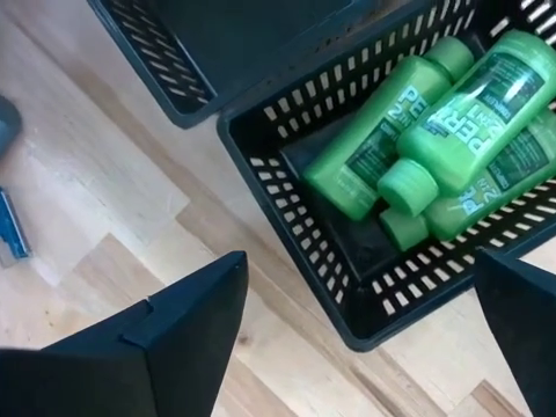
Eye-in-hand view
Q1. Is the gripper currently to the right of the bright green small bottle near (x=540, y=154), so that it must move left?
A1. No.

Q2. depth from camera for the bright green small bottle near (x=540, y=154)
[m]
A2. ~0.174m.

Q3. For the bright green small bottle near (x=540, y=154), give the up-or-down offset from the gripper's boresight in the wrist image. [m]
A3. Up: 0.018m.

